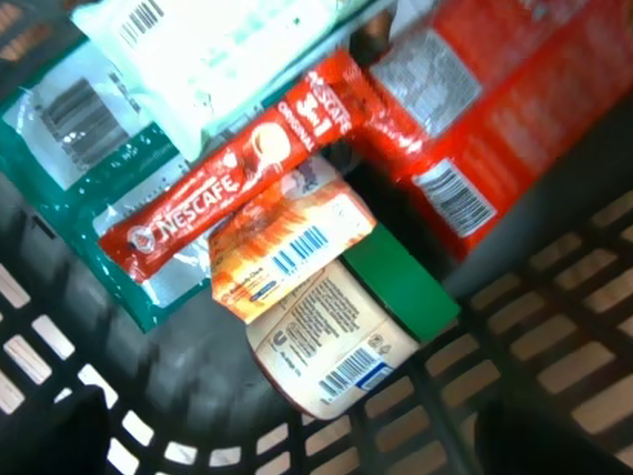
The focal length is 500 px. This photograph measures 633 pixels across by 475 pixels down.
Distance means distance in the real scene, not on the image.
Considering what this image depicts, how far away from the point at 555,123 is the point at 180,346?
0.727ft

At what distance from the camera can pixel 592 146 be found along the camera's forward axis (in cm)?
25.6

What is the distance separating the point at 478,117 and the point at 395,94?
3.8 cm

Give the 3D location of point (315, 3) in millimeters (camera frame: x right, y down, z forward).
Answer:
(-1, -102, 217)

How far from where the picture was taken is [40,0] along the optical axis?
7.84 inches

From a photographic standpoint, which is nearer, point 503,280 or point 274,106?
point 274,106

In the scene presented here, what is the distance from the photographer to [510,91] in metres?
0.225

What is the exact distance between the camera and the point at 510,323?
0.229 meters

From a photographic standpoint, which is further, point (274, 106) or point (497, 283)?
point (497, 283)

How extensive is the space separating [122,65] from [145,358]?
15.7 centimetres

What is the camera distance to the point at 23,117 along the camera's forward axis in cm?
23.7

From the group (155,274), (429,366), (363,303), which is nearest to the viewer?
(363,303)

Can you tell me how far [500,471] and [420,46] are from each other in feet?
0.593

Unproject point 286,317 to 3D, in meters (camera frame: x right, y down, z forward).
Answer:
(-0.014, 0.035, 0.221)

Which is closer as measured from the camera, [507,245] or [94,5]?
[94,5]

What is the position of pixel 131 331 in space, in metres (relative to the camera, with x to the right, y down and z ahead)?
(-0.104, 0.052, 0.273)

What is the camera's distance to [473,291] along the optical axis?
10.47 inches

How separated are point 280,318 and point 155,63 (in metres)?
0.126

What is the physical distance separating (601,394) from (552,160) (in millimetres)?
110

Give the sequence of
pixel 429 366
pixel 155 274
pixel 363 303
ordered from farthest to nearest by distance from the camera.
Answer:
pixel 155 274 > pixel 429 366 > pixel 363 303

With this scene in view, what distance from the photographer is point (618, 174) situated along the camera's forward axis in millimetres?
258

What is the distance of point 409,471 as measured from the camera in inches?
7.73

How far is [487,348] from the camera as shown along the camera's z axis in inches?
8.83
